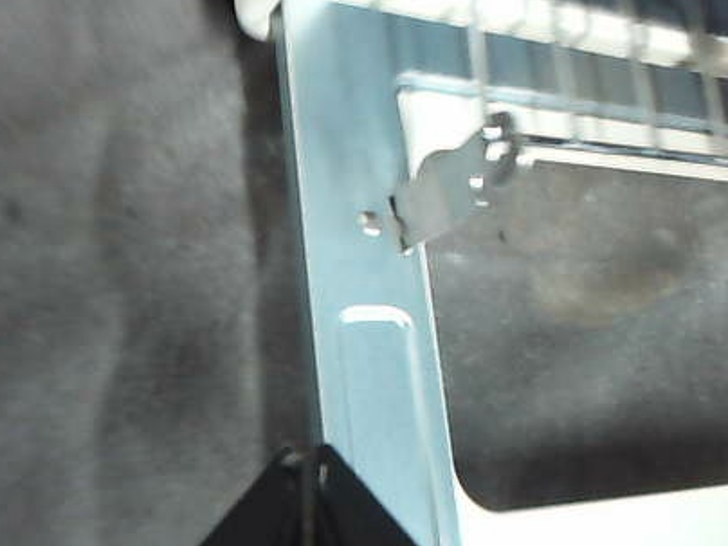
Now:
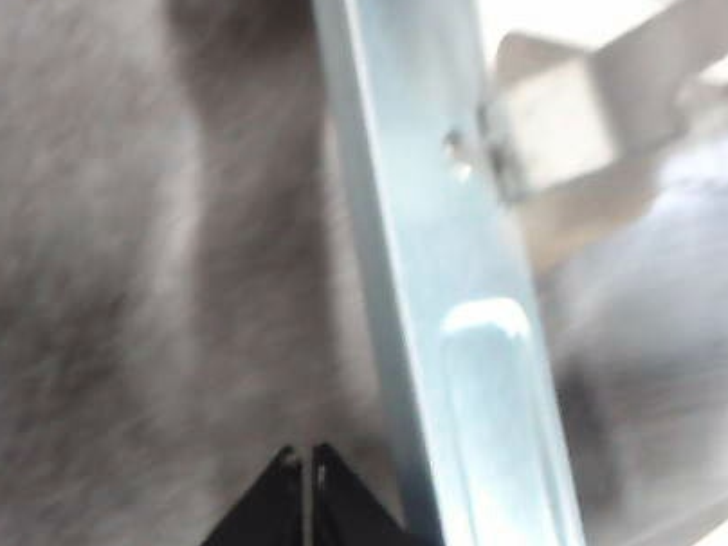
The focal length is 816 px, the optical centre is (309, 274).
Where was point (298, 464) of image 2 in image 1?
on the gripper
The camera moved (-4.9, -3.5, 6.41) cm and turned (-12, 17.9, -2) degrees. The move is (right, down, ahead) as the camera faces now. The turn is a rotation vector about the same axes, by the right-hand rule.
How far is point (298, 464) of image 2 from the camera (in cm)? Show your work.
In image 1: it moves with the camera, so can't triangulate
Depth by eye ≈ 10.9 cm
